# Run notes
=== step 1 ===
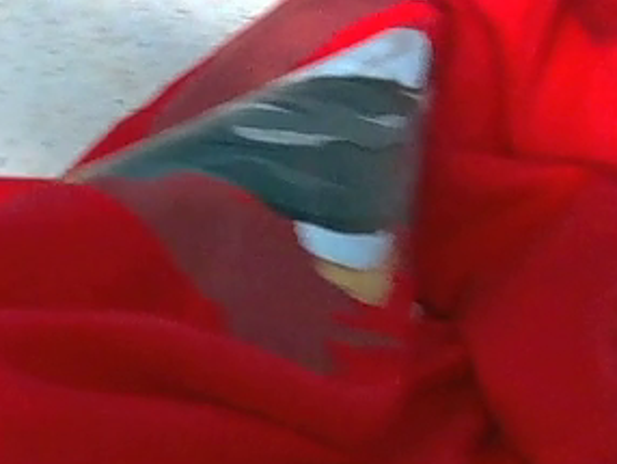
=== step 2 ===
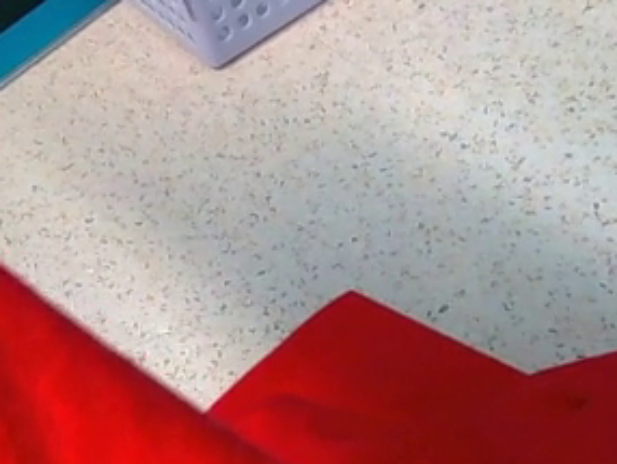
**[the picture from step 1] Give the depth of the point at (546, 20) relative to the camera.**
Around 34.3 centimetres.

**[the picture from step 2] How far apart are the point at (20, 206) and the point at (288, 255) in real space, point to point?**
About 19.3 centimetres, straight-line.

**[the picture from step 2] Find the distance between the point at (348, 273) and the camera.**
Its depth is about 42.5 centimetres.

